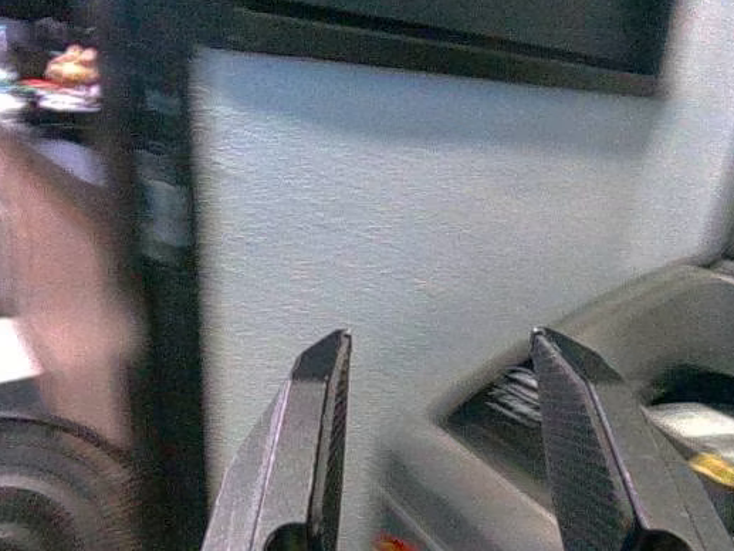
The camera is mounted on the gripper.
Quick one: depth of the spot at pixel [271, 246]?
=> It's about 42.7cm away.
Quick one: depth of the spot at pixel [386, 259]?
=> It's about 49.3cm away.
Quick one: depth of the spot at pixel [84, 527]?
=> It's about 65.4cm away.
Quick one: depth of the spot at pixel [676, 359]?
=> It's about 49.2cm away.
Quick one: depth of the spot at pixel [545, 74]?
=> It's about 55.2cm away.
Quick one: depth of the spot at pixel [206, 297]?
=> It's about 41.9cm away.
